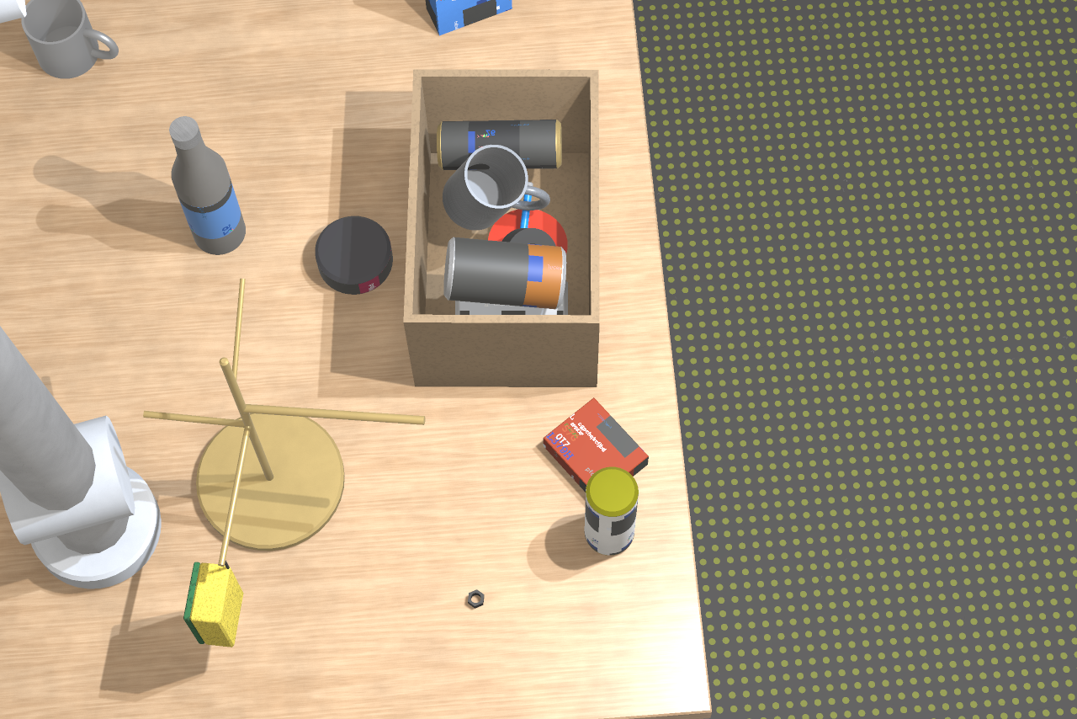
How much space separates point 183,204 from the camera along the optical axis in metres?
2.138

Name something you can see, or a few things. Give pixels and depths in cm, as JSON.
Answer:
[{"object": "mug", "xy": [64, 38], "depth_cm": 234.6}]

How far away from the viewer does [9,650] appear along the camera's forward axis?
205.4 cm

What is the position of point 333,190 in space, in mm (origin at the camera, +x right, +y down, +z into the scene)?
(-235, -194, 2265)

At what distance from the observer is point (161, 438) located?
2.147 metres

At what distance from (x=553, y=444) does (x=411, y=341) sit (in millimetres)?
193

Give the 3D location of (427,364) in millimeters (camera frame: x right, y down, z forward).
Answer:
(-119, 6, 2111)

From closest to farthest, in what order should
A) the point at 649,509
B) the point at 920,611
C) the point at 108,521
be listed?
the point at 108,521, the point at 649,509, the point at 920,611

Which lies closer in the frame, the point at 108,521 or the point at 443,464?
the point at 108,521

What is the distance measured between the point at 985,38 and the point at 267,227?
4.607ft

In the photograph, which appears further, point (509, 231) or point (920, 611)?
point (920, 611)

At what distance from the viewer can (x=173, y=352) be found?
218.7cm

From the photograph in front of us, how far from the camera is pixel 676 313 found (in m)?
2.957

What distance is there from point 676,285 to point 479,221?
0.899 meters

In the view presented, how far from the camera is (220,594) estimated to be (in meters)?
1.926

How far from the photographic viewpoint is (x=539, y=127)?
6.983 feet

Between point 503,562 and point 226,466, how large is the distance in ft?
1.036

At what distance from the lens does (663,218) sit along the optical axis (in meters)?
3.021
